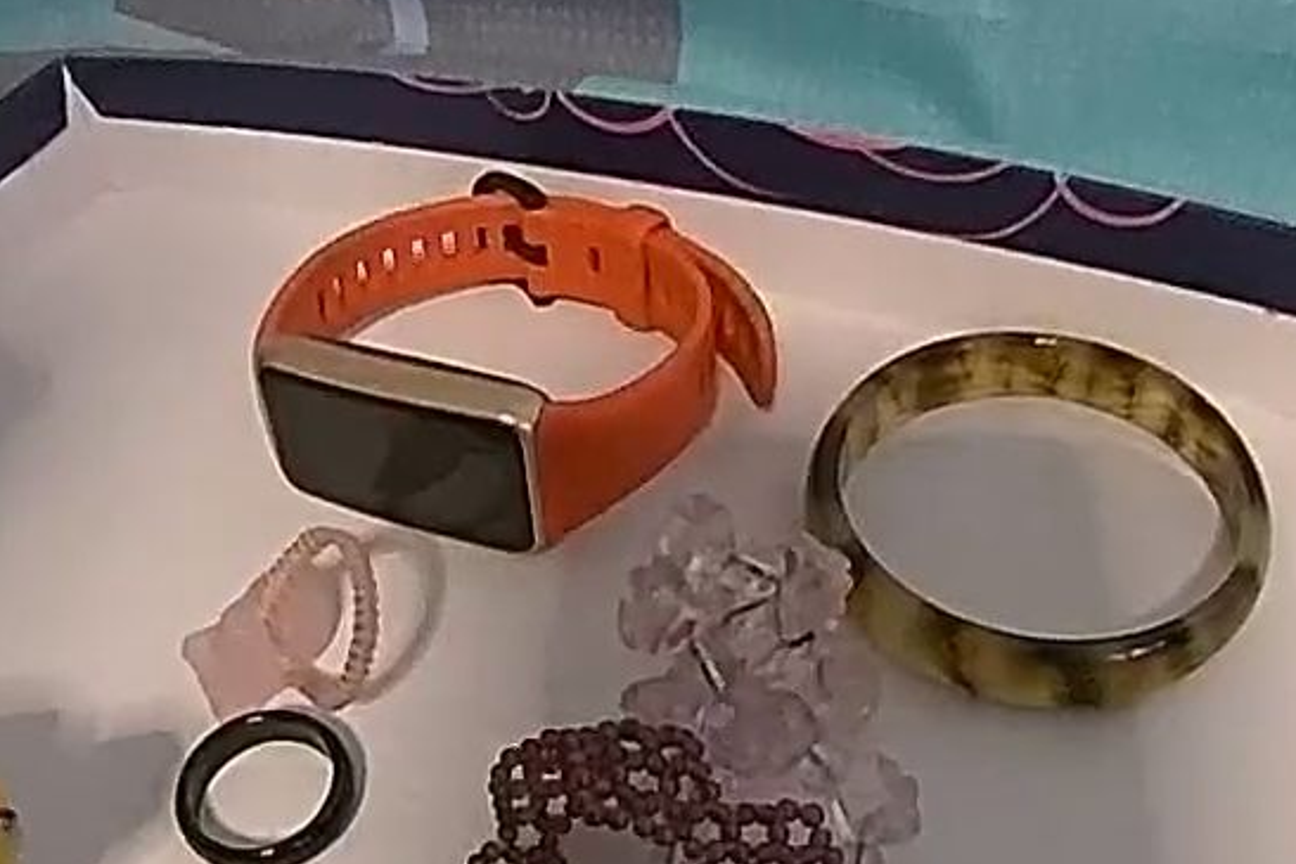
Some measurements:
[request] Would a 10 centimetres slot accommodate the orange smartwatch widthwise?
A. Yes B. No
[reply] A
[request] Give me the range from the camera to the orange smartwatch.
A. 8.7 centimetres B. 18.5 centimetres
[reply] B
